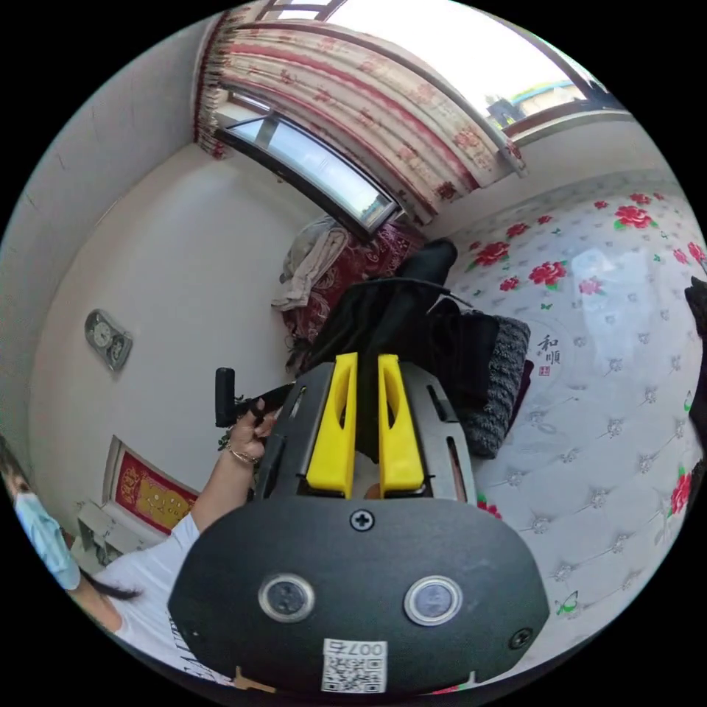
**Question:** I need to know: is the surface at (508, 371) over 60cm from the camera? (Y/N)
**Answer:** N

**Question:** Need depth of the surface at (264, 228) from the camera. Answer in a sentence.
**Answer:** The distance between the lens and the surface at (264, 228) is 118.2cm.

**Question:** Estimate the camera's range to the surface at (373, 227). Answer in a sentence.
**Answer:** In camera coordinates, the surface at (373, 227) has a depth of 112.5cm.

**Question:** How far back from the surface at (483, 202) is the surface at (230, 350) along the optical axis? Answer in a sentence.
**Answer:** The distance from the camera to the surface at (230, 350) exceeds that to the surface at (483, 202) by 36.5cm.

